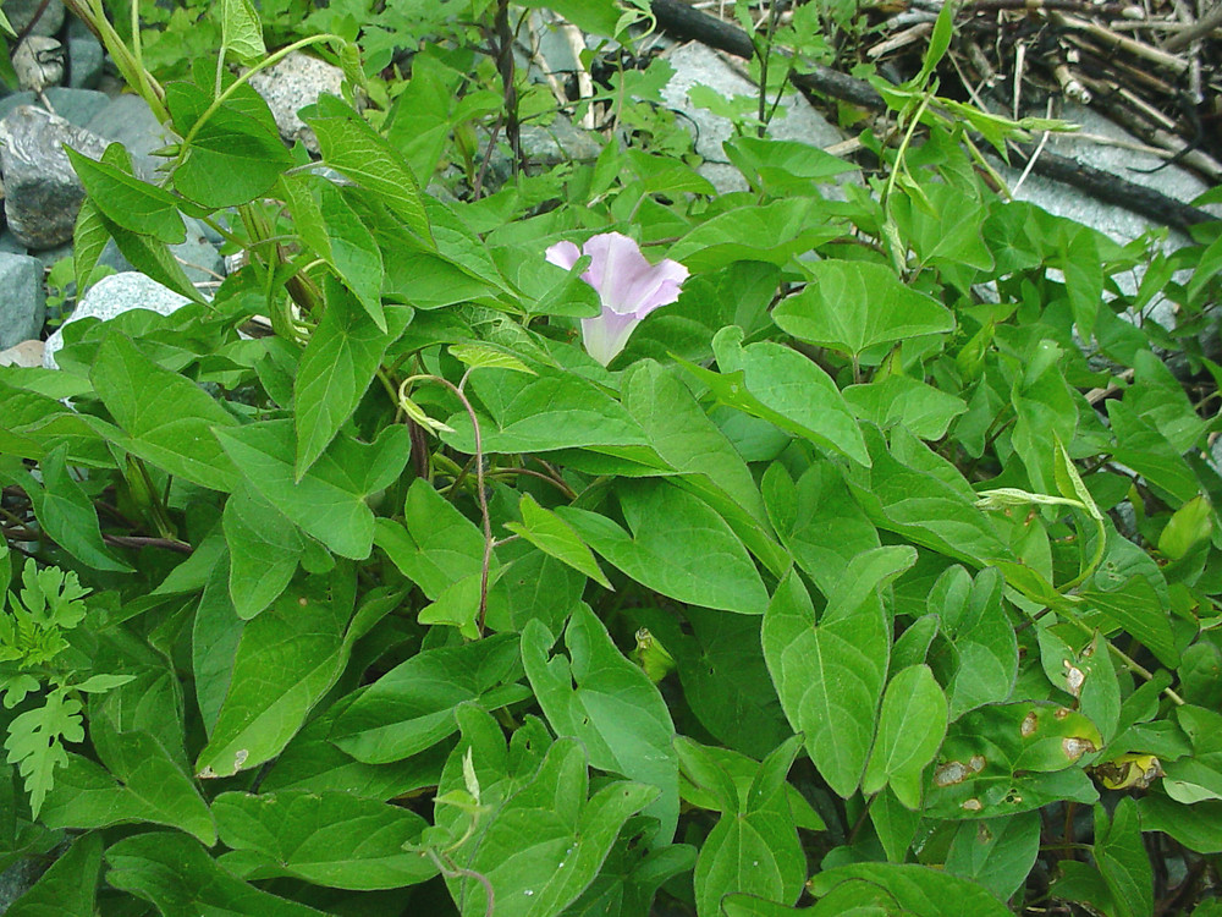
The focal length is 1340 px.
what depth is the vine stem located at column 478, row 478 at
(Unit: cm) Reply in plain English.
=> The camera is 49.6 cm from the vine stem located at column 478, row 478.
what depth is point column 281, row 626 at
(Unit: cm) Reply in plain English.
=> The camera is 48.6 cm from point column 281, row 626.
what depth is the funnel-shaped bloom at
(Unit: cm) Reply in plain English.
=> The camera is 58.2 cm from the funnel-shaped bloom.
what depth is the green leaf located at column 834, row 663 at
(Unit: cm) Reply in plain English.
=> The camera is 46.4 cm from the green leaf located at column 834, row 663.
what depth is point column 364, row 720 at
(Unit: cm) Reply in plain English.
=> The camera is 47.4 cm from point column 364, row 720.
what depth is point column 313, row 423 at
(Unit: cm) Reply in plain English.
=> The camera is 47.1 cm from point column 313, row 423.
